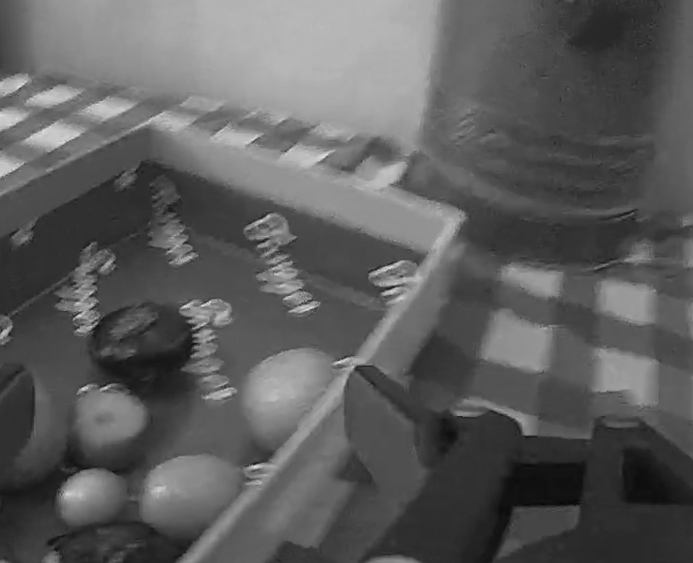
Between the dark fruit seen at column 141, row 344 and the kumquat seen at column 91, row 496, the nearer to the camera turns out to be the kumquat.
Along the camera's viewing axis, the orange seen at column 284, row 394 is 23.7 centimeters out.
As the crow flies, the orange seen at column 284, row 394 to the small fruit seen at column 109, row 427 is 6.2 centimeters.
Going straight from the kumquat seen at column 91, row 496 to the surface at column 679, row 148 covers 45.2 centimeters.
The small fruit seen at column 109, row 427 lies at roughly 22.9 centimeters from the camera.
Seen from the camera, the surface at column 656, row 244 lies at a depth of 41.3 centimeters.
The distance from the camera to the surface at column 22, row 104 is 50.3 centimeters.
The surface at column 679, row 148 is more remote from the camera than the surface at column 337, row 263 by 13.0 centimeters.
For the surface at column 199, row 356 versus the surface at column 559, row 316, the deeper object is the surface at column 559, row 316.
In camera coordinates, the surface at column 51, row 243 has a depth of 30.6 centimeters.
